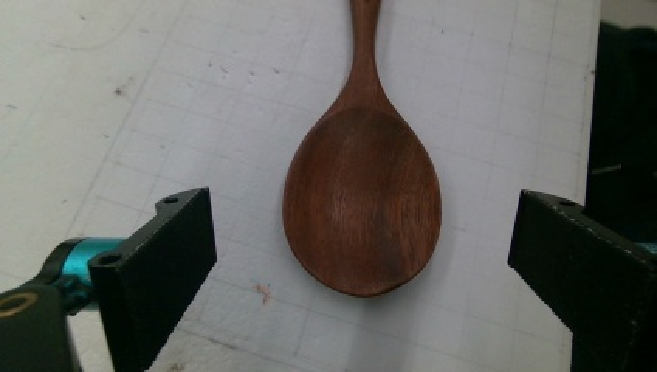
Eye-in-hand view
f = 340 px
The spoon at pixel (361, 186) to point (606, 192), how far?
Taking depth into account, the spoon at pixel (361, 186) and point (606, 192) are 9.1 inches apart.
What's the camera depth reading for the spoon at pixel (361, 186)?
Along the camera's viewing axis, the spoon at pixel (361, 186) is 6.3 inches out.
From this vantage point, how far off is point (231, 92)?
The camera depth at point (231, 92) is 7.4 inches.
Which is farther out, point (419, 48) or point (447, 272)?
Between point (419, 48) and point (447, 272), the greater distance from the camera belongs to point (419, 48).
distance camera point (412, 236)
The range from the camera to point (412, 236) is 6.1 inches.
